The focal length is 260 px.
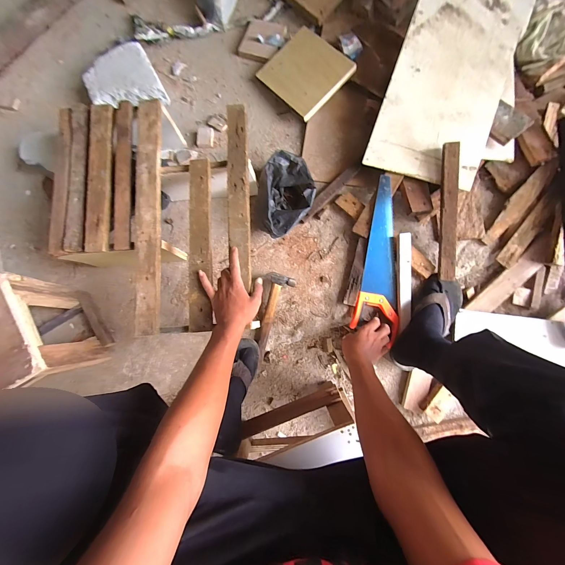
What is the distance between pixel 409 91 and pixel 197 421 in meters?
0.854

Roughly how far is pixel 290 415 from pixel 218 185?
1.923 feet

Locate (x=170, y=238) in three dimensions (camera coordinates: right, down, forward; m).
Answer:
(-0.318, -0.126, 0.749)

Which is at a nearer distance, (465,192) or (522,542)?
(522,542)

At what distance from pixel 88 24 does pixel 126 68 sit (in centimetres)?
33.6

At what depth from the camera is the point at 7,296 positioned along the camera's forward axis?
0.527 metres

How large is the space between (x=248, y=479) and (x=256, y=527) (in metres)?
0.057

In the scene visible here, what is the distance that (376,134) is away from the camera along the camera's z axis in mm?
691

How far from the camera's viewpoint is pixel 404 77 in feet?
2.206

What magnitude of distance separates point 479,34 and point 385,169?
0.384m

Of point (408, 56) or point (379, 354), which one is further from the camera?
point (408, 56)

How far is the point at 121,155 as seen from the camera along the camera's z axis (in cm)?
61.7

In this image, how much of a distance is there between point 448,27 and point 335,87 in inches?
11.65

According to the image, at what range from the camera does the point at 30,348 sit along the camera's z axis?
0.505 m

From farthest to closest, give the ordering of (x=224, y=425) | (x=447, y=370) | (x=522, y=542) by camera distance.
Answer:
1. (x=224, y=425)
2. (x=447, y=370)
3. (x=522, y=542)

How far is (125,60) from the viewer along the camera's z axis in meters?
0.752

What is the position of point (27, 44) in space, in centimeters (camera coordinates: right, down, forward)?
(-82.4, -76.8, 85.0)

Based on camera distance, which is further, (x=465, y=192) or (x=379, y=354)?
(x=465, y=192)

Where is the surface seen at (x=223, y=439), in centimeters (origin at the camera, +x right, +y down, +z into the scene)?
(-12.5, 33.3, 56.0)

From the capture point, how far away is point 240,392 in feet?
1.985

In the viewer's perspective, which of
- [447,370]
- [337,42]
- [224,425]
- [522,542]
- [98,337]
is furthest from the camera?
[337,42]

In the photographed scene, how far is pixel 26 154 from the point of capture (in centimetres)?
73.1

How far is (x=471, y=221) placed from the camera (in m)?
0.691
